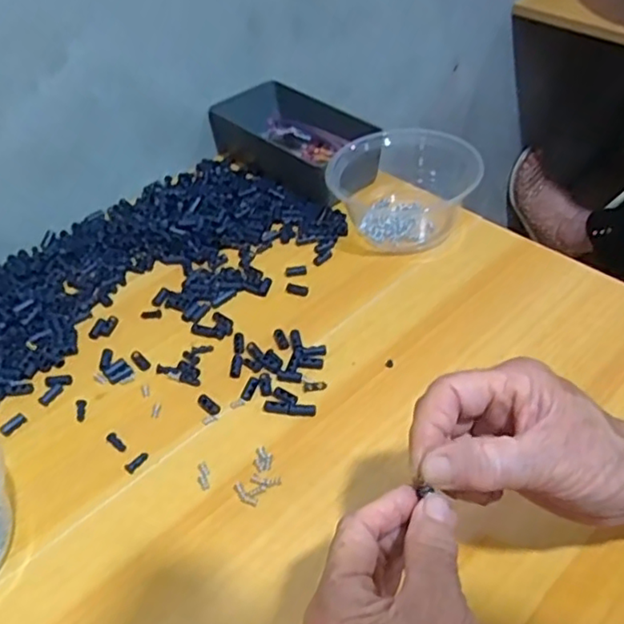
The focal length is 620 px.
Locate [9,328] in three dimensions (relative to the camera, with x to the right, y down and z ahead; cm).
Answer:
(-24.3, 1.7, 54.3)

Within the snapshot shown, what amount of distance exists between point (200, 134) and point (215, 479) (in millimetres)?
427

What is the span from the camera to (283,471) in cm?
41.6

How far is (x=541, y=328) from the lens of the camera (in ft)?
1.58

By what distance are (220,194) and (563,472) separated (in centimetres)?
48.0

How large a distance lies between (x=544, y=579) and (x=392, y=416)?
0.15m

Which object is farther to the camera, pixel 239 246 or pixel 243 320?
pixel 239 246

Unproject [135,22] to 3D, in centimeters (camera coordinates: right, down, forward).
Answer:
(-15.5, -25.9, 62.6)

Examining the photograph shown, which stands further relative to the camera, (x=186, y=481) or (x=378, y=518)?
(x=186, y=481)

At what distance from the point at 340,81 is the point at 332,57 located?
0.096 feet

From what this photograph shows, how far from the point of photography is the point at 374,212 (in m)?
0.60

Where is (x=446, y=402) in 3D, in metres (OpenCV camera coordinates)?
(0.064, 0.043, 0.285)

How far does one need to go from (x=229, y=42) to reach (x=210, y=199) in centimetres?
17.3

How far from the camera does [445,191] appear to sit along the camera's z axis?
24.27 inches

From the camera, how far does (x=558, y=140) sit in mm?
1385

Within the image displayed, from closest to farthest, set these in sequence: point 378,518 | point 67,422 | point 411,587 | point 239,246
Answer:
point 411,587, point 378,518, point 67,422, point 239,246

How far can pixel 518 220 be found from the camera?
4.068ft

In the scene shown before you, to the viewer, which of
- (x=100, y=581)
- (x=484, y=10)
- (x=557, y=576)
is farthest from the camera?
(x=484, y=10)

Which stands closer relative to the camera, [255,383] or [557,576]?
[557,576]

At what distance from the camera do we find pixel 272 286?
1.824 ft

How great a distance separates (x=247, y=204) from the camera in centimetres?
64.0

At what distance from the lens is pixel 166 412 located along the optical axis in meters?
0.47

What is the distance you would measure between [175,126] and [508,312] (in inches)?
15.88
